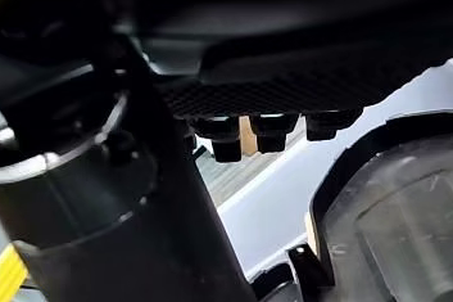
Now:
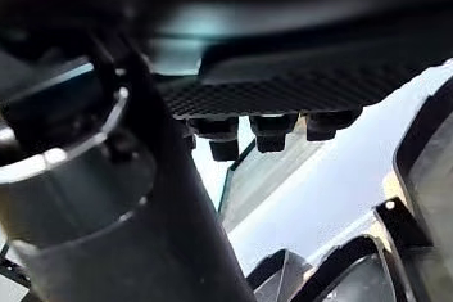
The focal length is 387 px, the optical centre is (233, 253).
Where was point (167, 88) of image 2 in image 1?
on the gripper
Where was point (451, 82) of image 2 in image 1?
[364, 139]
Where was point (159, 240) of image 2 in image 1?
on the gripper
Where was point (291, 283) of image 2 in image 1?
hidden
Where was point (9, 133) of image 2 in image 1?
on the gripper
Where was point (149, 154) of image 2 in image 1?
on the gripper
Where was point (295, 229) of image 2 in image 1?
hidden
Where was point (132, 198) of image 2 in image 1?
on the gripper
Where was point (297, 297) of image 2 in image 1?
out of view
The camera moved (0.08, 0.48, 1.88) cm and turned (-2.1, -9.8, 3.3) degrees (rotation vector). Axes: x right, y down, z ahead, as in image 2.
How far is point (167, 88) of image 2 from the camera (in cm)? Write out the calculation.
Same point in image 1: it moves with the camera, so can't triangulate
Estimated depth ≈ 6.7 cm
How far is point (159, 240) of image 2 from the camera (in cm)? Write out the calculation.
Same point in image 1: it moves with the camera, so can't triangulate
Estimated depth ≈ 6.9 cm
